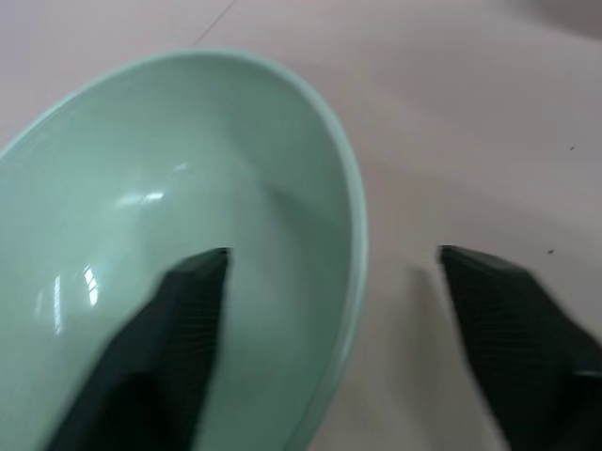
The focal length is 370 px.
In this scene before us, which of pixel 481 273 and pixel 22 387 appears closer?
pixel 481 273

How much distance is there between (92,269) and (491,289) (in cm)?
15.2

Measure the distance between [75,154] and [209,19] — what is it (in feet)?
0.440

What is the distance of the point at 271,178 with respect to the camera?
0.136 m

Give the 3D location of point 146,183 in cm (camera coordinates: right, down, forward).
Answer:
(-6.8, -1.9, 16.2)

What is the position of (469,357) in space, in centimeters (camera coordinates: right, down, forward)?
(4.0, 3.1, 8.7)

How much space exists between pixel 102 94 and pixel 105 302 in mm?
84

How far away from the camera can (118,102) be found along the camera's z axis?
0.477 feet

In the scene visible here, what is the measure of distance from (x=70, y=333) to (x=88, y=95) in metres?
0.096

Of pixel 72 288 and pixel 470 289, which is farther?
pixel 72 288

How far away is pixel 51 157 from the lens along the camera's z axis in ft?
0.484

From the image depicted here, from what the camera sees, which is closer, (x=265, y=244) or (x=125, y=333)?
(x=125, y=333)

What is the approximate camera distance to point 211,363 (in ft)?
0.278

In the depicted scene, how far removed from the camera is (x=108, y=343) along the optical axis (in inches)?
2.62

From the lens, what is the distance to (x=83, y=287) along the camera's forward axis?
6.08 inches

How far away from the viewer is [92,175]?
0.156 meters

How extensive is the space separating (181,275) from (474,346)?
0.068 meters

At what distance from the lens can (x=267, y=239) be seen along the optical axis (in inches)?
5.24

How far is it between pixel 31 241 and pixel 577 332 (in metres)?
0.179

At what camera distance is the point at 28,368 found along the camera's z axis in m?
0.138

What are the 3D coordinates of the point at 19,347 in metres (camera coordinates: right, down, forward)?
(-0.108, 0.046, 0.139)
